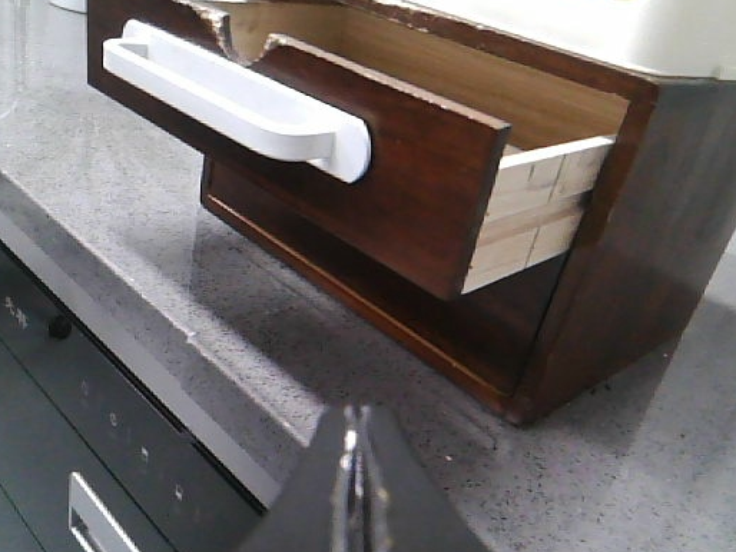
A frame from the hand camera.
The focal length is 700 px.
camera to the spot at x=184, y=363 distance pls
445mm
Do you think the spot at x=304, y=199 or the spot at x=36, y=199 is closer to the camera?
the spot at x=304, y=199
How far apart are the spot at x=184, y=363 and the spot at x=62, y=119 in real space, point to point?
420mm
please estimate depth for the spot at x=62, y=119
737mm
